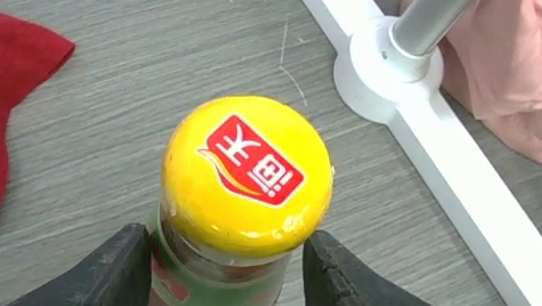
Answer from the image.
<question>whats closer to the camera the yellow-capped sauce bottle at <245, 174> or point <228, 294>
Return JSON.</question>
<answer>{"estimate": "yellow-capped sauce bottle at <245, 174>"}</answer>
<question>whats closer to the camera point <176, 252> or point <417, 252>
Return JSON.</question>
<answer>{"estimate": "point <176, 252>"}</answer>
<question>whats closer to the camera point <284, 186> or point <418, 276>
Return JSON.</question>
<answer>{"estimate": "point <284, 186>"}</answer>
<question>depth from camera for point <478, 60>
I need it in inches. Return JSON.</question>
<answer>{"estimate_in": 11.1}</answer>
